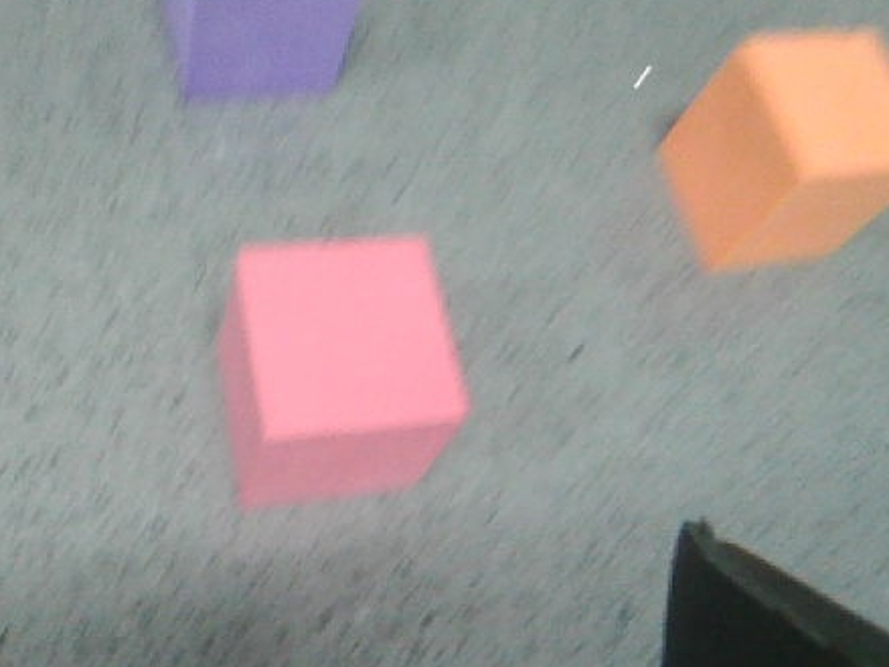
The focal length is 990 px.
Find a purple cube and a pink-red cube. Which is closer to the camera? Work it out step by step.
Purple cube: pixel (262, 11), depth ≈ 35.0 cm
Pink-red cube: pixel (347, 396), depth ≈ 27.7 cm
Compare the depths: 27.7 < 35.0
Closer: pink-red cube
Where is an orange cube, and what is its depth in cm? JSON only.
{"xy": [811, 132], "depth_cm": 34.6}
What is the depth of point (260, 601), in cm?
30.5
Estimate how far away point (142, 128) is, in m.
0.374
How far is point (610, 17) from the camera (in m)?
0.449
